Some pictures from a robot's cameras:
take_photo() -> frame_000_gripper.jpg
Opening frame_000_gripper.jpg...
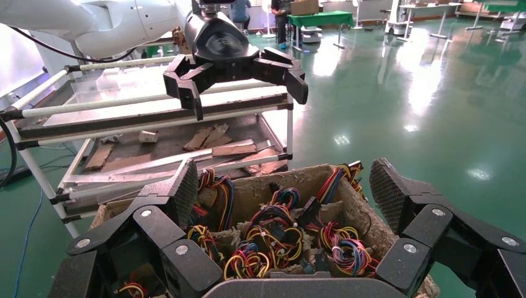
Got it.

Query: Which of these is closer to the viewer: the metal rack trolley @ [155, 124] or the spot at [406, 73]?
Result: metal rack trolley @ [155, 124]
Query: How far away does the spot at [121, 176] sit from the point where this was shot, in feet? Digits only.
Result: 4.3
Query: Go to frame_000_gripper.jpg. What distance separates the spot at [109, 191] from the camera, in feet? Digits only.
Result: 4.0
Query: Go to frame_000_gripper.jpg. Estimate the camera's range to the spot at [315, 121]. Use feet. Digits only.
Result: 9.2
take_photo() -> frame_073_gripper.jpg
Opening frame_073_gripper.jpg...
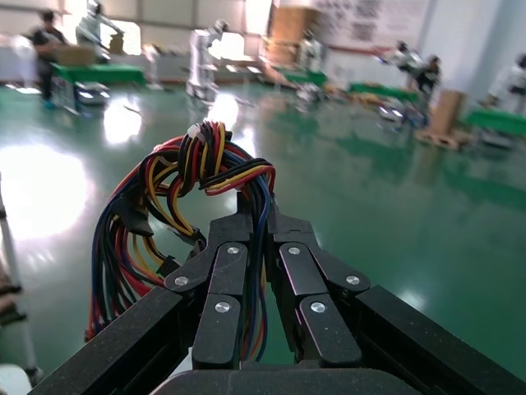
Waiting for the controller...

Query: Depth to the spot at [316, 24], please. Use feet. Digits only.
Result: 33.7
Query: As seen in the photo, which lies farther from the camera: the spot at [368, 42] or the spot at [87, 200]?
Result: spot at [368, 42]
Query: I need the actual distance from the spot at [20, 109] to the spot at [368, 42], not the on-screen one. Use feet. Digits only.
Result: 26.2
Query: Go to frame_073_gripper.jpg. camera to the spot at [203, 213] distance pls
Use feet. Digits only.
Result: 9.3
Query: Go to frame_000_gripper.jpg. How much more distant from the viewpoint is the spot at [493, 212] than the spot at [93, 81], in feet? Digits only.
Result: 1.0
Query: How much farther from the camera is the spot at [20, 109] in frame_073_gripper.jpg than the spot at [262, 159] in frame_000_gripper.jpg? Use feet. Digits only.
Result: 12.6
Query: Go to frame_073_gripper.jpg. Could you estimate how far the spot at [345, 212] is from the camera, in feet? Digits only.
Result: 10.5
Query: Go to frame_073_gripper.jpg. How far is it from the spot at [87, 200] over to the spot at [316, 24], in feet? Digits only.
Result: 30.9
